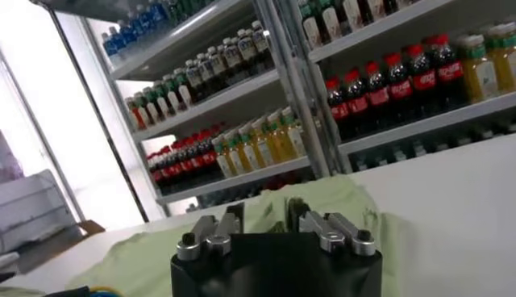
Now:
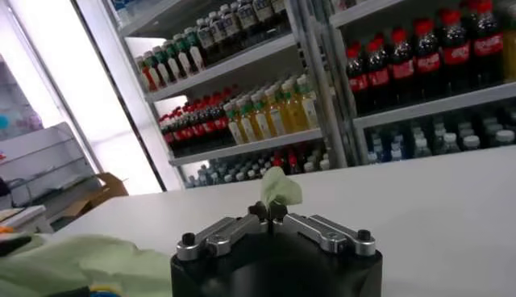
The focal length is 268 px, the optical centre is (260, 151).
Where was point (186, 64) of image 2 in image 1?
[175, 102]
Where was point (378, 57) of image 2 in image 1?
[355, 87]
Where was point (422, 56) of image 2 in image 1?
[394, 84]
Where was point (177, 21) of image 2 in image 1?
[167, 65]
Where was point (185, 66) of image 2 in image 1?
[174, 104]
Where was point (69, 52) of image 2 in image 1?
[58, 99]
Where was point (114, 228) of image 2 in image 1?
[98, 260]
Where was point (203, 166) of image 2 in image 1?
[191, 205]
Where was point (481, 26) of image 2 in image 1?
[442, 56]
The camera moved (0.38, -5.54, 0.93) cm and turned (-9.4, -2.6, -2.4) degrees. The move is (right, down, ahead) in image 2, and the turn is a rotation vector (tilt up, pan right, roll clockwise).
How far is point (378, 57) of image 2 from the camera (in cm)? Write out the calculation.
In image 1: (355, 87)
Lens distortion: small
With the camera's turn undone = (355, 87) rotated by (9.4, 2.6, 2.4) degrees = (378, 41)
Shift in y = 41 - 57 = -16 px
Pixels from centre = 41 - 151 = -110 px
Depth = (focal length * move down - pixels from centre * move ahead) / shift = (268 * (-5.54) - (-110) * 0.93) / (-16) = (-1484.72 - (-102.3)) / (-16) = -1382.42 / (-16) = 86.4 cm
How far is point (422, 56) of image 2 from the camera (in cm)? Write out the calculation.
In image 1: (394, 84)
Lens distortion: small
With the camera's turn undone = (394, 84) rotated by (9.4, 2.6, 2.4) degrees = (422, 39)
Shift in y = 39 - 56 = -17 px
Pixels from centre = 39 - 151 = -112 px
Depth = (focal length * move down - pixels from centre * move ahead) / shift = (268 * (-5.54) - (-112) * 0.93) / (-17) = (-1484.72 - (-104.16)) / (-17) = -1380.56 / (-17) = 81.2 cm
